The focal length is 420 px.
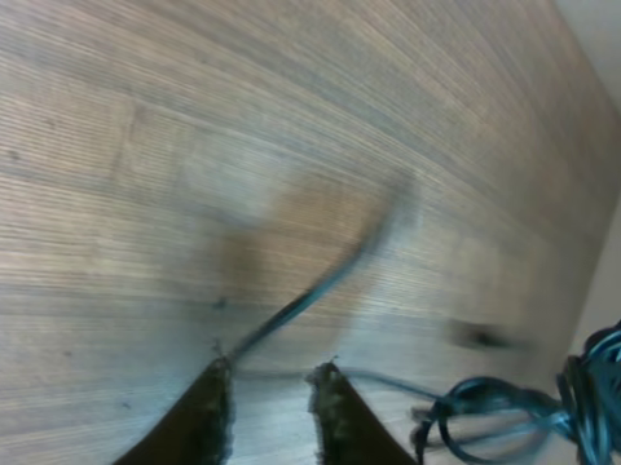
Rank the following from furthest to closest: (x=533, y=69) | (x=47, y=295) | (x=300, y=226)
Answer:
1. (x=533, y=69)
2. (x=300, y=226)
3. (x=47, y=295)

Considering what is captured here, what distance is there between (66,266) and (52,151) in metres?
0.059

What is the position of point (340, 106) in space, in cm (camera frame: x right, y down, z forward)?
(2.2, -9.3, 31.3)

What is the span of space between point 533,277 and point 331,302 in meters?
0.434

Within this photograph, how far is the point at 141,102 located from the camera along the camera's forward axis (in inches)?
8.49

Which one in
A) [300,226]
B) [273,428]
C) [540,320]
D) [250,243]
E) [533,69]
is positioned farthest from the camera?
[540,320]

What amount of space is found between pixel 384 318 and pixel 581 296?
628mm

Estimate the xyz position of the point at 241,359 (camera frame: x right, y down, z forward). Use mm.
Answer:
(-50, 92, 299)

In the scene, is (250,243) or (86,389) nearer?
(86,389)

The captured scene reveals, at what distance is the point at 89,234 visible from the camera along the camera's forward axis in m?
0.212

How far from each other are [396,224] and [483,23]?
214 millimetres

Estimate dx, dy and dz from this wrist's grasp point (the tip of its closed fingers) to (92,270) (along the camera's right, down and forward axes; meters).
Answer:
(-0.109, -0.014, 0.121)

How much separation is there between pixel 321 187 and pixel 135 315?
159 millimetres

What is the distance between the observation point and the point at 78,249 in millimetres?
209

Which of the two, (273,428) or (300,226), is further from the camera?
(273,428)

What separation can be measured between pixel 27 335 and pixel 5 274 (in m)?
0.034

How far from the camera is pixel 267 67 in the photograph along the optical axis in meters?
0.263

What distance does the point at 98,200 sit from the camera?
0.693 ft

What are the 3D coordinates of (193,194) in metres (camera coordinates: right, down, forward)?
(-0.070, -0.023, 0.247)

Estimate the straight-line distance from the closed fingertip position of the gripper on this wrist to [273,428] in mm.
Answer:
275

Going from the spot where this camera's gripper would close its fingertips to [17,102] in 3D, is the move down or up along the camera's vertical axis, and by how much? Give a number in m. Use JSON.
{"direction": "up", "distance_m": 0.093}

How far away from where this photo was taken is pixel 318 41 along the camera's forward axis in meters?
0.287

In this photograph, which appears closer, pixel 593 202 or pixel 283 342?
pixel 283 342

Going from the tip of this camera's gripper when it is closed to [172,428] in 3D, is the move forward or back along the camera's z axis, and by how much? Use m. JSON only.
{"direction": "back", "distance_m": 0.032}

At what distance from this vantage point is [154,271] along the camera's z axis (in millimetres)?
240

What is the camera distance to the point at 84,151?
0.662 ft

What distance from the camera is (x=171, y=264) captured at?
247 mm
